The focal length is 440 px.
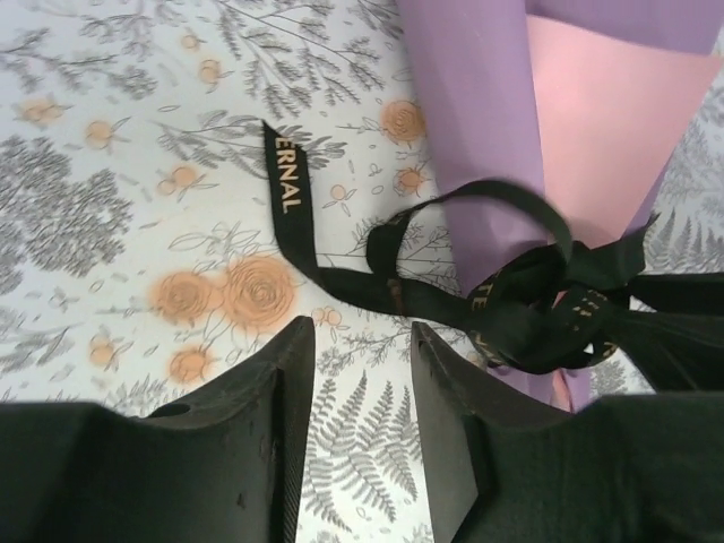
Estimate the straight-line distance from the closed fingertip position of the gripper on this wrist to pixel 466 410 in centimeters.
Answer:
7.7

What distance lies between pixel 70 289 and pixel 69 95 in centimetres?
10.3

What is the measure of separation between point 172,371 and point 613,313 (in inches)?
9.54

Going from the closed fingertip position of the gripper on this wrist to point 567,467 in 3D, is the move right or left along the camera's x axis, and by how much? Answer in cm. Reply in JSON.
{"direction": "right", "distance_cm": 1.8}

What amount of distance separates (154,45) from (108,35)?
23 millimetres

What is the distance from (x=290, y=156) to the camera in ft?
0.87

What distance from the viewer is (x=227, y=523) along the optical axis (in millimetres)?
65

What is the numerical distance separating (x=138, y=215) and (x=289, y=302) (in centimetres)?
9.7

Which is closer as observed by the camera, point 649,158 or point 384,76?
point 649,158

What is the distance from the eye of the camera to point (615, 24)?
0.28 meters

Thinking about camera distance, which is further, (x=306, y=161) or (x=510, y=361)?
(x=306, y=161)

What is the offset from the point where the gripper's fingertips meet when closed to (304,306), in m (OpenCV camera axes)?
(-0.033, 0.002, 0.121)

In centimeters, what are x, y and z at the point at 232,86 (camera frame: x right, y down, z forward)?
(-7.3, -10.8, 25.6)

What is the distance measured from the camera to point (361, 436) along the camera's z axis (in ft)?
0.92

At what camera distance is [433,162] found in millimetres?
282

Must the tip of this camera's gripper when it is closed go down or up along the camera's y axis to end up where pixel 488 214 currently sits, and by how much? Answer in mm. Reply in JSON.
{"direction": "up", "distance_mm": 51}

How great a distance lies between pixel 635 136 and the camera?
0.789 feet

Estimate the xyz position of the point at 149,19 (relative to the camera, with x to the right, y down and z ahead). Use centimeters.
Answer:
(-11.5, -14.0, 24.3)

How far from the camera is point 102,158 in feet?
0.78

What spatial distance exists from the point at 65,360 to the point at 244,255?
109mm

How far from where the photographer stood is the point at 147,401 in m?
0.24

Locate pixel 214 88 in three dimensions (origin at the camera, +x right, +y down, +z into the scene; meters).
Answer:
(-0.082, -0.106, 0.253)

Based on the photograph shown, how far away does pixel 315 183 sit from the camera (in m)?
0.27

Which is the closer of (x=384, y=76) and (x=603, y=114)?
(x=603, y=114)

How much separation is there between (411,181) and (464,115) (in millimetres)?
58
